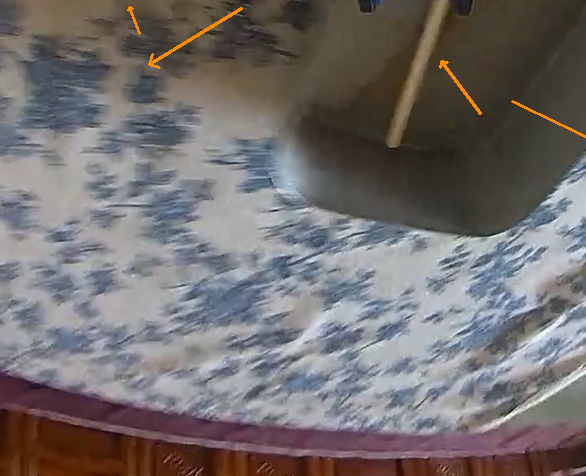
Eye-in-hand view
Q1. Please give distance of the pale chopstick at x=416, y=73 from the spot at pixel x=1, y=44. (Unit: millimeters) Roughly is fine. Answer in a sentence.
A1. The estimated distance from the spot at pixel x=1, y=44 to the pale chopstick at x=416, y=73 is 202 millimetres.

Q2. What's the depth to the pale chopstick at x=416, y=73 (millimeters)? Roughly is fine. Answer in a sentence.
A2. Along the camera's viewing axis, the pale chopstick at x=416, y=73 is 230 millimetres out.

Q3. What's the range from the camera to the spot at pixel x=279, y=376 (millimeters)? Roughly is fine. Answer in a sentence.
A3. The spot at pixel x=279, y=376 is at a depth of 520 millimetres.

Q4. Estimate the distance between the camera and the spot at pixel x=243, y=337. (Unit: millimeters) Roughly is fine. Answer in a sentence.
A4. Along the camera's viewing axis, the spot at pixel x=243, y=337 is 452 millimetres out.

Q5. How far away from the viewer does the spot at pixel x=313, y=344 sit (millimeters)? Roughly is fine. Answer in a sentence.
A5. The image puts the spot at pixel x=313, y=344 at a depth of 460 millimetres.

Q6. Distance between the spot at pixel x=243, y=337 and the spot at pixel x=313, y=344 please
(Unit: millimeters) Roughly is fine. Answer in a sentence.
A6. The vector from the spot at pixel x=243, y=337 to the spot at pixel x=313, y=344 has a length of 59 millimetres.

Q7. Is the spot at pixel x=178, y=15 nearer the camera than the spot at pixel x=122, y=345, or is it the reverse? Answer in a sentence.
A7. Between the spot at pixel x=178, y=15 and the spot at pixel x=122, y=345, the lens is nearest to the spot at pixel x=178, y=15.

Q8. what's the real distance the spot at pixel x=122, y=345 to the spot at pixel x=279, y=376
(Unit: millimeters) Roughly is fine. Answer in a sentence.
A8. The estimated distance from the spot at pixel x=279, y=376 to the spot at pixel x=122, y=345 is 152 millimetres.

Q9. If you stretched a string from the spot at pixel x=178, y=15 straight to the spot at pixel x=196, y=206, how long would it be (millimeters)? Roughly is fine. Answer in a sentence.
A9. The straight-line distance between the spot at pixel x=178, y=15 and the spot at pixel x=196, y=206 is 125 millimetres.

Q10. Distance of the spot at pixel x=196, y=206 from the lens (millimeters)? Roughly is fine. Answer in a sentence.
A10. The spot at pixel x=196, y=206 sits 314 millimetres from the camera.

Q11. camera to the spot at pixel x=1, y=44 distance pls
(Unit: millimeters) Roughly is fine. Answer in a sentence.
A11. The estimated depth of the spot at pixel x=1, y=44 from the camera is 225 millimetres.

